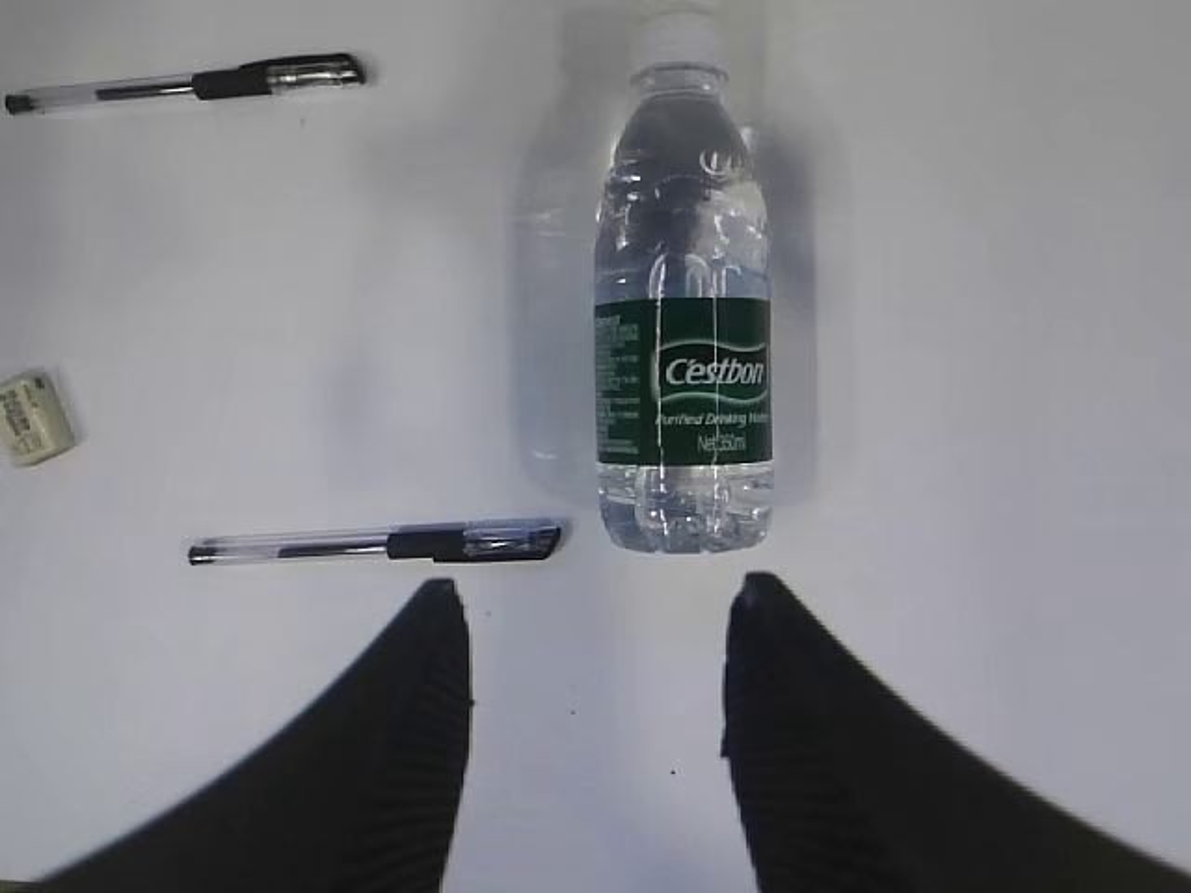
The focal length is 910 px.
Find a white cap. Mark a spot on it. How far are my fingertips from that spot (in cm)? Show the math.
Where the fingertips would meet: at (590, 602), depth ≈ 12.1 cm
White cap: at (676, 32), depth ≈ 29.8 cm
Ahead = object depth - fingertip depth = 29.8 - 12.1 = 17.7 cm
Right of the fingertips ≈ 2.6 cm
Down from the fingertips ≈ -14.8 cm
Distance = √(ahead² + right² + down²) = √(17.7² + 2.6² + (-14.8)²) = 23.2 cm
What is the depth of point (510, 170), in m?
0.350
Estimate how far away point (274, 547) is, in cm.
37.0
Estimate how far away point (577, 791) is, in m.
0.357
